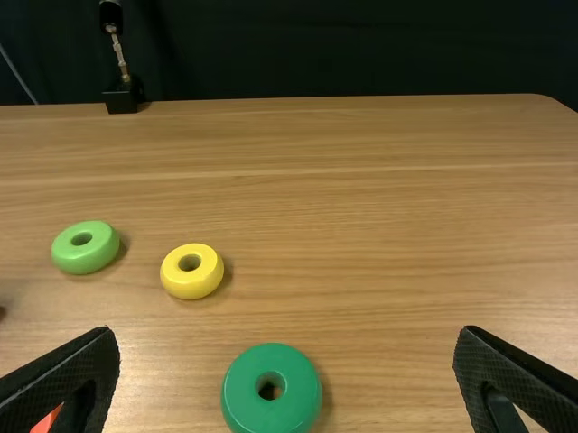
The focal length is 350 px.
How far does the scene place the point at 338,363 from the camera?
0.230m

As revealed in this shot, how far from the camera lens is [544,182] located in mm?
389

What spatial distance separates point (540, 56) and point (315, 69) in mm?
399

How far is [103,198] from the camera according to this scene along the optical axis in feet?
1.238

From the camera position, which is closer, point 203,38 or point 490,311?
point 490,311

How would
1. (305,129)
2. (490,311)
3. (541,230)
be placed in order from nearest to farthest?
(490,311)
(541,230)
(305,129)

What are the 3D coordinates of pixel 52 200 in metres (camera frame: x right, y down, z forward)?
(-0.249, -0.019, 0.376)

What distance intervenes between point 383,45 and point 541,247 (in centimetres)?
45.6

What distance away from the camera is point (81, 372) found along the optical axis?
0.080 meters

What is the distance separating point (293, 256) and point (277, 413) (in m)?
0.140

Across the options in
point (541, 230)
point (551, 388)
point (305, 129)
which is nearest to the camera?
point (551, 388)

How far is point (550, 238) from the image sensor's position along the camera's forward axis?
12.57 inches

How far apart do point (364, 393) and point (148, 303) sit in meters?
0.169

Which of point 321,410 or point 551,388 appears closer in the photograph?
point 551,388

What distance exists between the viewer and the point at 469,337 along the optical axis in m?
0.087

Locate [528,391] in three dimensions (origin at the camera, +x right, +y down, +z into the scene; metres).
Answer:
(0.047, 0.033, 0.066)

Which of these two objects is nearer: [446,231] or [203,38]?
[446,231]

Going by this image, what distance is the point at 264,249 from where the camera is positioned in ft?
1.030

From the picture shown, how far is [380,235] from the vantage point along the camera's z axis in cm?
32.6

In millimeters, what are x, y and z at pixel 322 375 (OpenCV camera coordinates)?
(25, 102, 224)

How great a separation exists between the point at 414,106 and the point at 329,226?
33.3 cm

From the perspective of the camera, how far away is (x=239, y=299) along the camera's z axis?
0.272 metres

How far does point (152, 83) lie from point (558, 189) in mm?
667
